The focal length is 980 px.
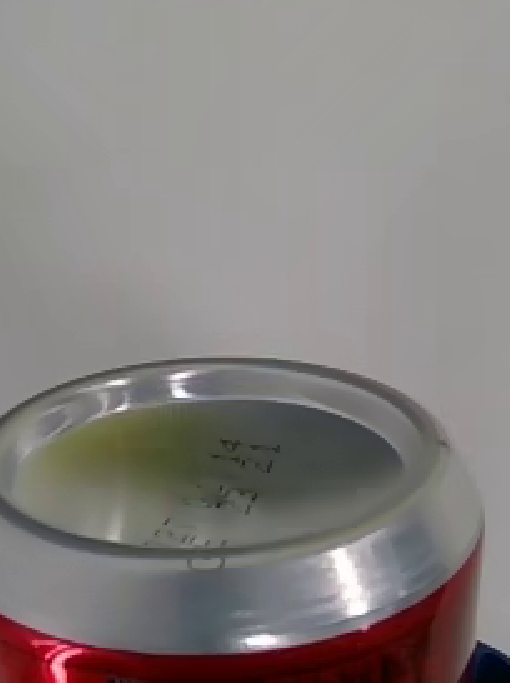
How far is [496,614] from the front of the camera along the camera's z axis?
22.2cm

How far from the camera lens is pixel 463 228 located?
236 mm

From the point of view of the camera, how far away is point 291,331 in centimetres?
23.6

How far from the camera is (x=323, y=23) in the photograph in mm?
246

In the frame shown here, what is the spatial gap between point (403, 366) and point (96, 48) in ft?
0.37

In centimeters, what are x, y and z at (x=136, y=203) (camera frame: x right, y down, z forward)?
(-3.0, -3.4, 24.4)

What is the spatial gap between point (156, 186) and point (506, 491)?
0.11m

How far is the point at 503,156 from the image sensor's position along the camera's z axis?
0.24m

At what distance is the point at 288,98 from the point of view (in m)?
0.24

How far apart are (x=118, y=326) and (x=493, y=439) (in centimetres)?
9.3

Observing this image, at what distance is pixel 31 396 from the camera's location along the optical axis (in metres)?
0.23

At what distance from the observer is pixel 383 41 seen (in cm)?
24.4

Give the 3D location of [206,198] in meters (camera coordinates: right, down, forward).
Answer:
(-0.012, -0.035, 0.242)

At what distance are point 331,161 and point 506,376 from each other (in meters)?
0.07

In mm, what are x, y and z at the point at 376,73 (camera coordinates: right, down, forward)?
(30, -66, 243)

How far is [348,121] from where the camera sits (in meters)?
0.24
